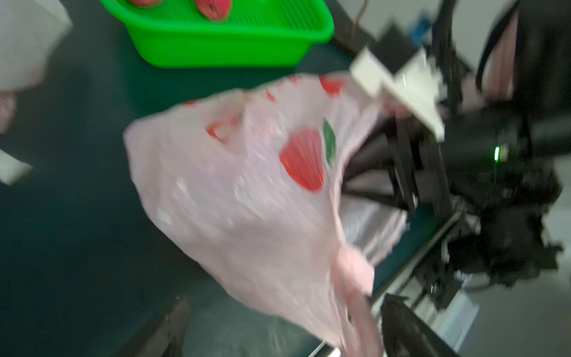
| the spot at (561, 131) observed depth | 6.5 in |
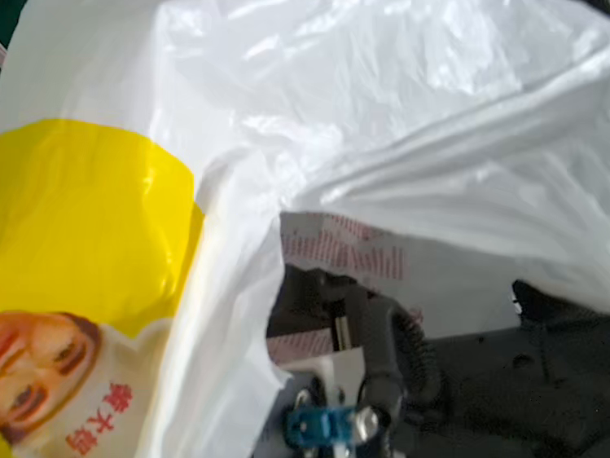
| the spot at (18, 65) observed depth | 4.0 in |
